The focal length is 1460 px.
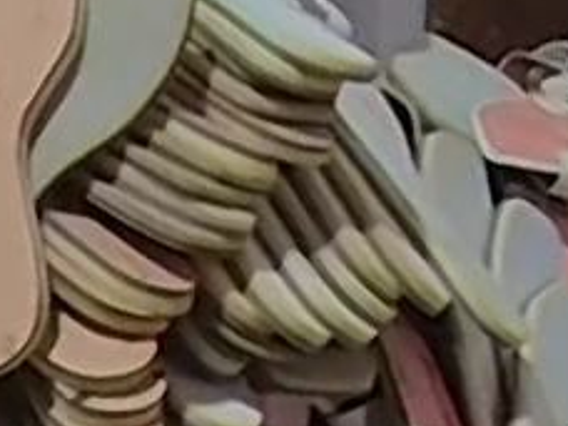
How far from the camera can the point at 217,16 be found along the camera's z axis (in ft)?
2.321

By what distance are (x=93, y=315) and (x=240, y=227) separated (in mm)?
78

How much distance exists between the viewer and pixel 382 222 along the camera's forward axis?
0.725 metres

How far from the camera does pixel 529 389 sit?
80.2 cm

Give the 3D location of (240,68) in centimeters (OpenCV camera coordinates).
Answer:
(-2.1, -6.8, 69.0)

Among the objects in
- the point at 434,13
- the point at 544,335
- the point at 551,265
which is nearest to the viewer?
the point at 544,335

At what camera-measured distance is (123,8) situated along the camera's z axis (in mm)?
728

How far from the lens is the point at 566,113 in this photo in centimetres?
96.0

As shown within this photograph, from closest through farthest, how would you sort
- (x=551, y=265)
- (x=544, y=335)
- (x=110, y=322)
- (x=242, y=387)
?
(x=110, y=322) < (x=242, y=387) < (x=544, y=335) < (x=551, y=265)

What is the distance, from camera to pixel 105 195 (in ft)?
2.181

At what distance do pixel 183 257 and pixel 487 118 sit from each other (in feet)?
1.167

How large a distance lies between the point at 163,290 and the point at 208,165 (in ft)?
0.205

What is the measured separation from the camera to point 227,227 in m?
0.659

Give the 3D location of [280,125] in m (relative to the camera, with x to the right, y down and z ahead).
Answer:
(-0.002, -0.040, 0.677)

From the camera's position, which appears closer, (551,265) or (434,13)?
(551,265)

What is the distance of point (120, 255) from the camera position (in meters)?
0.648

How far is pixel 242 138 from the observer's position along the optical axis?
2.208 feet

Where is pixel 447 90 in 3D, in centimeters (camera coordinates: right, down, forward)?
(10.8, -8.1, 97.3)

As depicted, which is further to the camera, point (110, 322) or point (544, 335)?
point (544, 335)

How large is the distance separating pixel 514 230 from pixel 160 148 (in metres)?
0.276

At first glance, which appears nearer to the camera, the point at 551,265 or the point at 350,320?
the point at 350,320

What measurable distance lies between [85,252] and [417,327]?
22.0 cm

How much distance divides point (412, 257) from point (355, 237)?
0.032 metres
